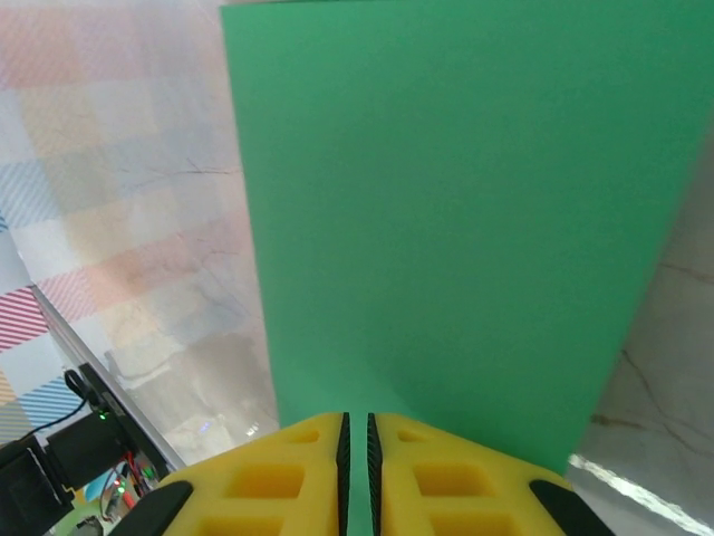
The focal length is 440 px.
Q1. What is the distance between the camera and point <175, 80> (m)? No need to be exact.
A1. 0.13 m

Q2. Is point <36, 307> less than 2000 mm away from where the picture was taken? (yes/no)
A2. Yes

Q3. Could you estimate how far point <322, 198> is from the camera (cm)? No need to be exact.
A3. 10 cm

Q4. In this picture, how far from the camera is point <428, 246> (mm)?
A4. 86 mm

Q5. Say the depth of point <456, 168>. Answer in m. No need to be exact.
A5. 0.08 m

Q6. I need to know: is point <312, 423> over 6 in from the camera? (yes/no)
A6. No

